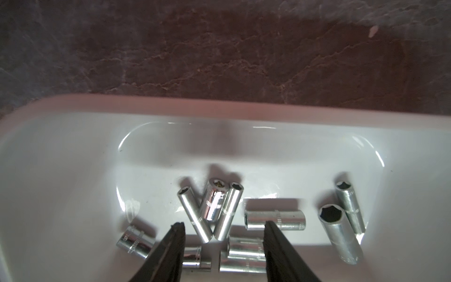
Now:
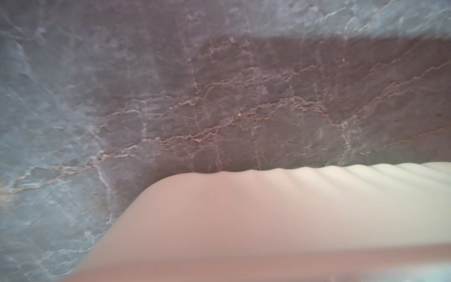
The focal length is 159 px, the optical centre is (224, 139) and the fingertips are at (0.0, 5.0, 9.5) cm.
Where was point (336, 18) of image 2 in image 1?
[271, 1]
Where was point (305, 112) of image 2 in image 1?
[250, 73]
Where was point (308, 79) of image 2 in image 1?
[252, 46]
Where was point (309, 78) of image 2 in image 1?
[252, 45]
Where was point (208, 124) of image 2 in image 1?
[174, 76]
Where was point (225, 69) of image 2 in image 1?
[188, 32]
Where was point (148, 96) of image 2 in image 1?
[128, 48]
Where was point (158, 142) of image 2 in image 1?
[134, 87]
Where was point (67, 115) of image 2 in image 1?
[65, 57]
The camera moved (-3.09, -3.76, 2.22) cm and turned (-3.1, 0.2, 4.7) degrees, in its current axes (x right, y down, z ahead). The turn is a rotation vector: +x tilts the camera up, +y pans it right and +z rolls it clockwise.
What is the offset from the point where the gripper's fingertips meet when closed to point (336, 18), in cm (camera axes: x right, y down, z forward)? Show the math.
In image 1: (271, 1)
Lens distortion: small
Without the rotation = (271, 1) rotated by (3.1, -0.2, -4.7) degrees = (260, -18)
Shift in x = 260 - 336 = -76 px
Pixels from centre = 260 - 224 = 36 px
Depth = (focal length * move right - pixels from centre * move ahead) / shift = (159 * (-3.09) - 36 * 2.22) / (-76) = (-491.31 - 79.92) / (-76) = -571.23 / (-76) = 7.5 cm
Right of the camera ≈ 5.3 cm
Down from the camera ≈ -5.4 cm
From the fingertips = (right, down, depth) - fingertips = (5.3, -5.4, 7.5) - (0.0, 5.0, 9.5) = (5.3, -10.4, -2.0) cm
Between the fingers? no
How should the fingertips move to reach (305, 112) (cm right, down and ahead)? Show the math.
In image 1: (250, 73)
Lens distortion: small
Without the rotation = (250, 73) rotated by (3.1, -0.2, -4.7) degrees = (244, 61)
Shift in x = 244 - 305 = -61 px
Pixels from centre = 244 - 224 = 20 px
Depth = (focal length * move right - pixels from centre * move ahead) / shift = (159 * (-3.09) - 20 * 2.22) / (-61) = (-491.31 - 44.4) / (-61) = -535.71 / (-61) = 8.8 cm
Right of the camera = (x - centre x) * depth / focal length = (305 - 224) * 8.8 / 159 = 4.5 cm
Down from the camera = (y - centre y) * depth / focal length = (112 - 139) * 8.8 / 159 = -1.5 cm
From the fingertips = (right, down, depth) - fingertips = (4.5, -1.5, 8.8) - (0.0, 5.0, 9.5) = (4.5, -6.5, -0.7) cm
Between the fingers? no
